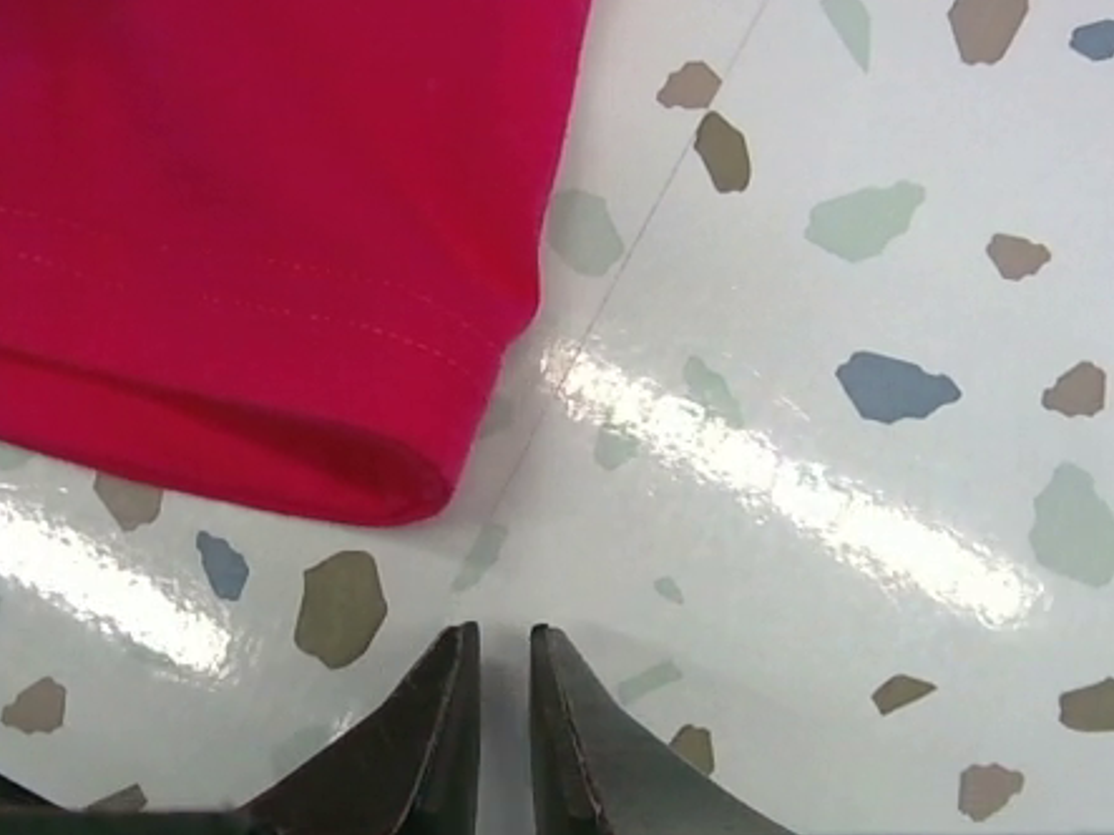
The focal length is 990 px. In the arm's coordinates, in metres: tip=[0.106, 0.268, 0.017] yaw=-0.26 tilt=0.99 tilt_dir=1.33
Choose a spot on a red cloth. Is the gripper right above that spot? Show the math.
Red cloth: at (202, 242)
Spot straight below the gripper: (503, 654)
Offset right in the image ≈ -0.046 m
Offset up in the image ≈ 0.064 m
Image right, in the arm's axes = (cos(yaw), sin(yaw)) = (cos(-0.26), sin(-0.26)) = (0.966, -0.257)
Image up, in the arm's axes = (-sin(yaw), cos(yaw)) = (0.257, 0.966)
Move = offset right * image right + offset up * image up = -0.046 * (0.966, -0.257) + 0.064 * (0.257, 0.966) = (-0.028, 0.074) m
New position = tip + move = (0.106, 0.268) + (-0.028, 0.074) = (0.078, 0.342) m
Length of the move = sqrt((-0.028)^2 + 0.074^2) = 0.079 m
Lined up (within 0.02 m)? 0.079 >= 0.02, so no
